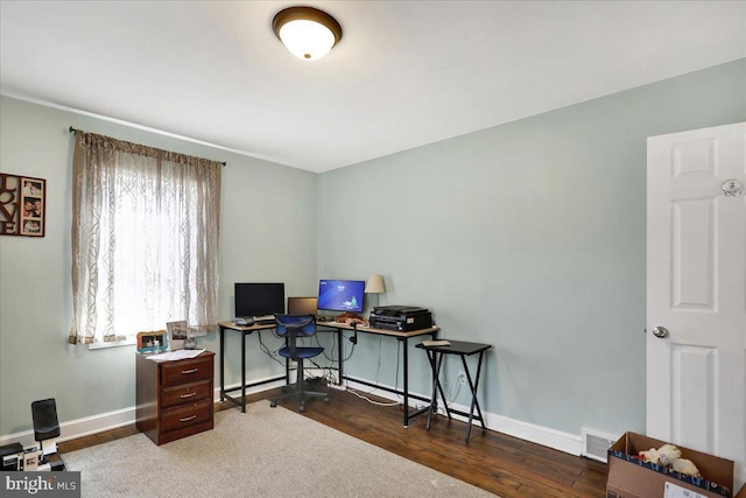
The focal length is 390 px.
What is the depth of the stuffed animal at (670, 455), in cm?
208.0
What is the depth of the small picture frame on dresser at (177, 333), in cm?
338.1
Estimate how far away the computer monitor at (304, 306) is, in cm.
439.5
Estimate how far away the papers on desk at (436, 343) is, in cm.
333.6
